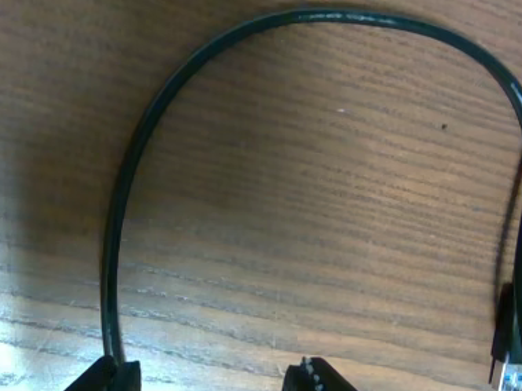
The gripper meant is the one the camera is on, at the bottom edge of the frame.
Operator: Does the black plug at pixel [507, 377] appear on the left or right relative to the tool tip?
A: right B: left
Robot: A: right
Operator: What is the remaining forward travel for the fingers to reach the black plug at pixel [507, 377]?
A: 4.3cm B: 6.1cm C: 2.2cm D: 3.1cm
Robot: B: 6.1cm
